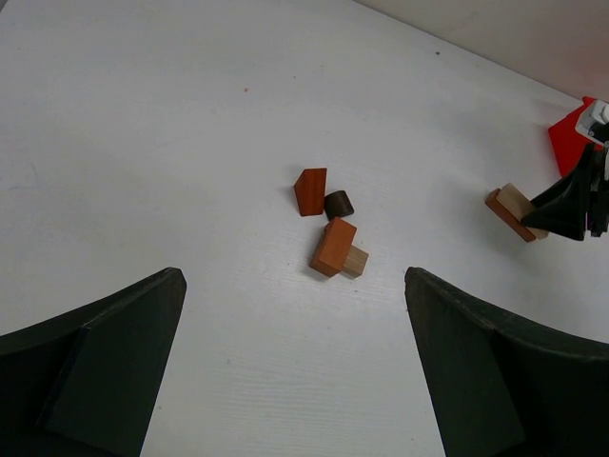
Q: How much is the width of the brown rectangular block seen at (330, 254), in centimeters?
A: ~3.3 centimeters.
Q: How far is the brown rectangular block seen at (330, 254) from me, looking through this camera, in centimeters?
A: ~41.0 centimeters.
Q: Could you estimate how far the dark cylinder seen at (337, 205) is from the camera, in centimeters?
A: ~45.1 centimeters.
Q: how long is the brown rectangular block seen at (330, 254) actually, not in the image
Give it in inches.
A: ~2.5 inches.
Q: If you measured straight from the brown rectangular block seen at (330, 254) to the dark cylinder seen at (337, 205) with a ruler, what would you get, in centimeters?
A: ~7.1 centimeters.
